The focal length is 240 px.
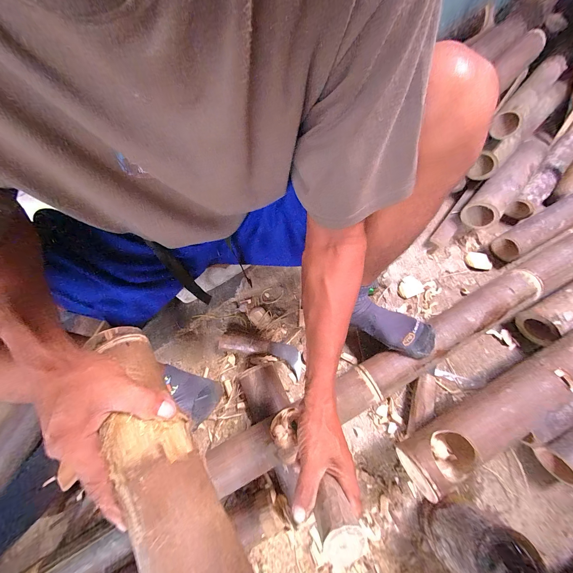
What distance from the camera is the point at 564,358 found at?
41.7cm

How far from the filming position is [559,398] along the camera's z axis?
15.30 inches

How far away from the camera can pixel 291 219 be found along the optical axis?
403mm

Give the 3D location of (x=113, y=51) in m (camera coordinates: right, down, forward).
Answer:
(-0.094, -0.127, 0.130)

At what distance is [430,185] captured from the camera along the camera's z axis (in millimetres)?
286

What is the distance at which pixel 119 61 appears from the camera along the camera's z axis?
5.34 inches

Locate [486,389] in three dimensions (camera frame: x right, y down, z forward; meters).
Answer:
(0.355, 0.183, 0.427)

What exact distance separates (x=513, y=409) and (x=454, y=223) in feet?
1.53

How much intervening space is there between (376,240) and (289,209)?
147mm

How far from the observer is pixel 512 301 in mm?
487

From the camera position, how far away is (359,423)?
507mm

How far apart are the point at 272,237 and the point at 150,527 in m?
0.38

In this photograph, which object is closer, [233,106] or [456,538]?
[233,106]

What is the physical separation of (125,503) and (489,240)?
0.87m

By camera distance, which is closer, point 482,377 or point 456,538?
point 456,538

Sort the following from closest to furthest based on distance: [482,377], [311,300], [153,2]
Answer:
1. [153,2]
2. [311,300]
3. [482,377]

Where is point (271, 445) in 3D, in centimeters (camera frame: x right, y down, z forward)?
(-2.7, 27.5, 41.8)

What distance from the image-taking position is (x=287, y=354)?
0.57m

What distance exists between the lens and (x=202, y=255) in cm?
45.3

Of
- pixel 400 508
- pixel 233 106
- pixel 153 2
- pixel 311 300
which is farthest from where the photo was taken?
pixel 400 508

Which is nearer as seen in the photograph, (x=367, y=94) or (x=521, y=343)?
(x=367, y=94)

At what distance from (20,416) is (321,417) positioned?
61.0cm

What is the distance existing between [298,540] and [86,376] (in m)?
0.49
